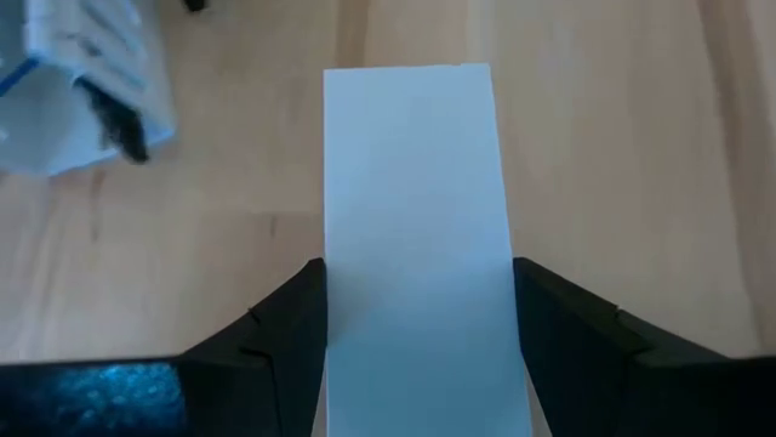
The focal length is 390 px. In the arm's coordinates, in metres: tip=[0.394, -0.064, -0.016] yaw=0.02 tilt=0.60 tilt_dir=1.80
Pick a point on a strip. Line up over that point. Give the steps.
Strip: at (412, 157)
Where the gripper would land: (421, 284)
Offset right in the image ≈ 0.000 m
Offset up in the image ≈ 0.033 m
Image right, in the arm's axes = (cos(yaw), sin(yaw)) = (cos(0.02), sin(0.02)) = (1.000, 0.020)
Image up, in the arm's axes = (-sin(yaw), cos(yaw)) = (-0.020, 1.000)
Move = offset right × image right + offset up × image up = 0.000 × (1.000, 0.020) + 0.033 × (-0.020, 1.000) = (-0.001, 0.033) m
Goal = tip + move = (0.394, -0.064) + (-0.001, 0.033) = (0.393, -0.031) m
Distance to move = √((-0.001)² + 0.033²) = 0.033 m
Lined up already (within 0.02 m)? 0.033 ≥ 0.02, so no
